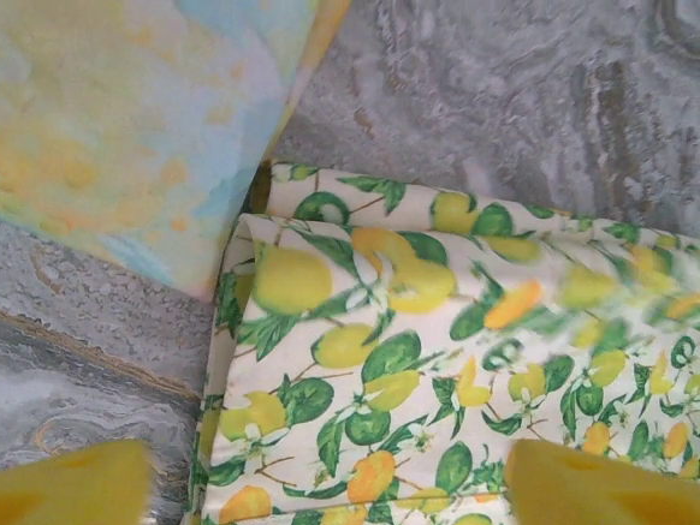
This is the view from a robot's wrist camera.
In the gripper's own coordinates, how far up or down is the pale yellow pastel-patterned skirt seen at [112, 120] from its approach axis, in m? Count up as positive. 0.059
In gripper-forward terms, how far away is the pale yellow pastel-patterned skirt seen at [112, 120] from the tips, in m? 0.054
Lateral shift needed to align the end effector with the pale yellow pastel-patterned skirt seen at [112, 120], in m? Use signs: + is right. -0.054
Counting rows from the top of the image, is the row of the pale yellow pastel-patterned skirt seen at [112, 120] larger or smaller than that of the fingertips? smaller
